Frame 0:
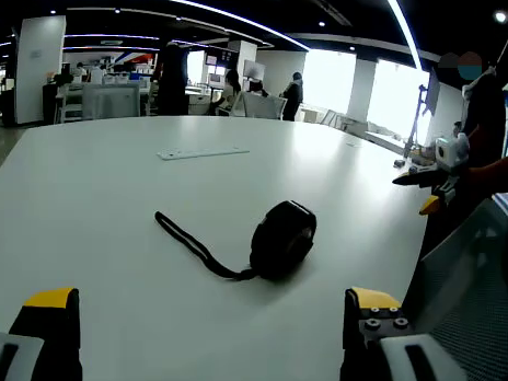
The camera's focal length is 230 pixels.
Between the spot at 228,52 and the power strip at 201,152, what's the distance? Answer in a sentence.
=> A string stretched from the spot at 228,52 to the power strip at 201,152 would measure 398.6 cm.
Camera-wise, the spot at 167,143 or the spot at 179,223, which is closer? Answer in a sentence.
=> Looking at the spot at 167,143 and the spot at 179,223, the camera sits closer to the spot at 179,223.
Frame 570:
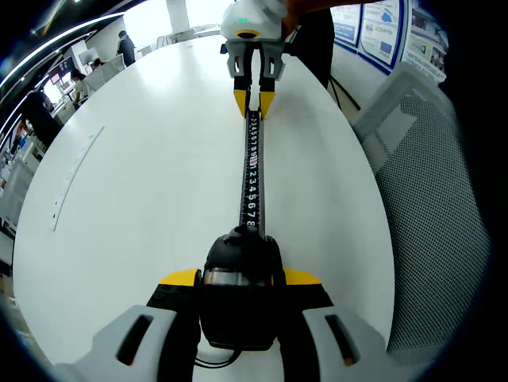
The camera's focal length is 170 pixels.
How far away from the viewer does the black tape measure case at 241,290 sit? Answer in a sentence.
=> Seen from the camera, the black tape measure case at 241,290 lies at a depth of 6.9 cm.
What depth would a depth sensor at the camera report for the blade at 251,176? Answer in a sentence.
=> The z-distance from the camera to the blade at 251,176 is 19.1 cm.
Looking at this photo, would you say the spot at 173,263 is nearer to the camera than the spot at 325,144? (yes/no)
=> Yes.
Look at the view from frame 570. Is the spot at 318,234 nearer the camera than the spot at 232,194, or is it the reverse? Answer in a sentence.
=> Comparing how far the spot at 318,234 and the spot at 232,194 are from the camera, the nearer is the spot at 318,234.
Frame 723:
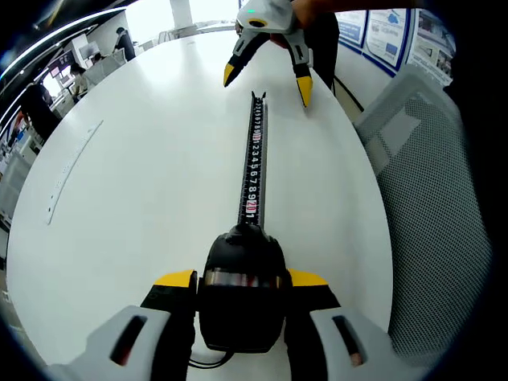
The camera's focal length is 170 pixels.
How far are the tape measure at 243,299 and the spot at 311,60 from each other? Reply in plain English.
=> Straight-line distance, the tape measure at 243,299 to the spot at 311,60: 29.4 cm.
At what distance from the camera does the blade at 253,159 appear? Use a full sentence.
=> The distance between the camera and the blade at 253,159 comes out to 20.1 cm.
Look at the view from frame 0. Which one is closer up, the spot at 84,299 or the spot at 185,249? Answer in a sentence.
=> The spot at 84,299 and the spot at 185,249 differ in depth, and the closer of them is the spot at 84,299.
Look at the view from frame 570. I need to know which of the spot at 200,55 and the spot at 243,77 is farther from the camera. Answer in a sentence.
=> Of the spot at 200,55 and the spot at 243,77, the camera is farther from the spot at 200,55.
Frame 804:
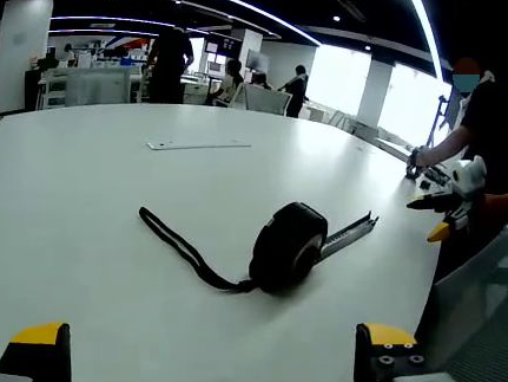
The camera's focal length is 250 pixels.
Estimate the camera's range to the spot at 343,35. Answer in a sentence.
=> The image puts the spot at 343,35 at a depth of 507.5 cm.
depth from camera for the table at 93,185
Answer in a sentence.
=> Relative to the camera, the table at 93,185 sits at a depth of 32.8 cm.
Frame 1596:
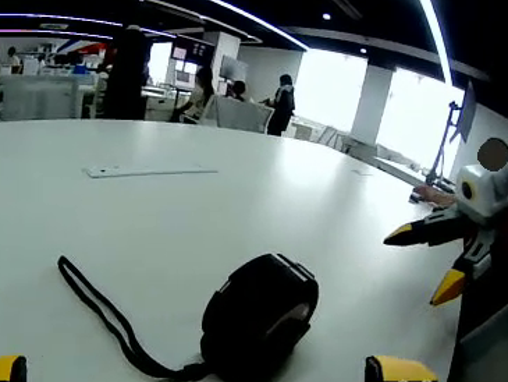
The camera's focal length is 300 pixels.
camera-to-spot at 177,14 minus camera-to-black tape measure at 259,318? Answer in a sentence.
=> Measured from the camera, the spot at 177,14 sits behind the black tape measure at 259,318 by 592.0 cm.
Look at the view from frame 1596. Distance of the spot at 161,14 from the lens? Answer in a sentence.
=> From the lens, the spot at 161,14 is about 626.9 cm away.
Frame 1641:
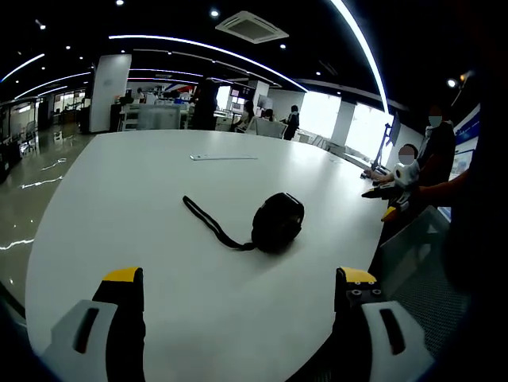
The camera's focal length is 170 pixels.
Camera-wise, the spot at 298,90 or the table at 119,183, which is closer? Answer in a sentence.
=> Of the spot at 298,90 and the table at 119,183, the one in front from the camera's view is the table at 119,183.
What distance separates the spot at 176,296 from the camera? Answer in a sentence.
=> The camera is separated from the spot at 176,296 by 15.6 cm.
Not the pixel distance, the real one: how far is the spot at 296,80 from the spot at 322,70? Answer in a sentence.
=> A straight line from the spot at 296,80 to the spot at 322,70 would be 170.9 cm long.
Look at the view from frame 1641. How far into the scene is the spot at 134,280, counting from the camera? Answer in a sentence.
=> The z-distance from the camera to the spot at 134,280 is 7.2 cm.
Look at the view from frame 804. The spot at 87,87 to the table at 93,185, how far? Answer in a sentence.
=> distance from the spot at 87,87 to the table at 93,185 is roughly 143.7 cm
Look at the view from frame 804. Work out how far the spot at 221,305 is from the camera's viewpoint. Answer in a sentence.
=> In camera coordinates, the spot at 221,305 has a depth of 21.2 cm.
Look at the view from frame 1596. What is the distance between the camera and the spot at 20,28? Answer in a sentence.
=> From where the picture was taken, the spot at 20,28 is about 432.0 cm away.
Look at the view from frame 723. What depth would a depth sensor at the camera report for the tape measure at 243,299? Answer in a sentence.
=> The estimated depth of the tape measure at 243,299 from the camera is 6.5 cm.
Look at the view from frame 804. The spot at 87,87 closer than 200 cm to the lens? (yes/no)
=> Yes.
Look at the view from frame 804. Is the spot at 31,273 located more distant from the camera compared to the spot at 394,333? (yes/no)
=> Yes.
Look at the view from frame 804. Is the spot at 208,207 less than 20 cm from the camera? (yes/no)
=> No.
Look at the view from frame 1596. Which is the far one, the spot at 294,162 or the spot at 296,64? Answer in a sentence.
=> Of the spot at 294,162 and the spot at 296,64, the one with the larger depth is the spot at 296,64.
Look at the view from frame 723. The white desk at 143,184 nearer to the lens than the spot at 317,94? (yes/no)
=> Yes.
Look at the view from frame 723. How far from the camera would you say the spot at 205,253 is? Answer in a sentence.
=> From where the picture was taken, the spot at 205,253 is about 14.9 cm away.
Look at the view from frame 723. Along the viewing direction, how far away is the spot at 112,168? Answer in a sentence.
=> The estimated depth of the spot at 112,168 from the camera is 19.9 cm.
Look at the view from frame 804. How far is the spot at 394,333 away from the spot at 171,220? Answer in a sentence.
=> The 3D distance between the spot at 394,333 and the spot at 171,220 comes to 27.8 cm.
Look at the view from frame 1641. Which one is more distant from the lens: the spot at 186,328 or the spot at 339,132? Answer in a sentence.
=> Between the spot at 186,328 and the spot at 339,132, the one lying at greater depth is the spot at 339,132.
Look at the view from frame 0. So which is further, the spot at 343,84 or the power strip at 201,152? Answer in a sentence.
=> Out of the spot at 343,84 and the power strip at 201,152, the one further from the camera is the spot at 343,84.
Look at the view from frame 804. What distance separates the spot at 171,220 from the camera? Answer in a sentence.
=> In camera coordinates, the spot at 171,220 has a depth of 30.6 cm.
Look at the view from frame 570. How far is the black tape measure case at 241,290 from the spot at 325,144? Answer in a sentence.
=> The actual distance between the black tape measure case at 241,290 and the spot at 325,144 is close to 23.0 cm.
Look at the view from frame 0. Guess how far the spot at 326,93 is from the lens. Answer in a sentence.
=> Relative to the camera, the spot at 326,93 sits at a depth of 585.7 cm.
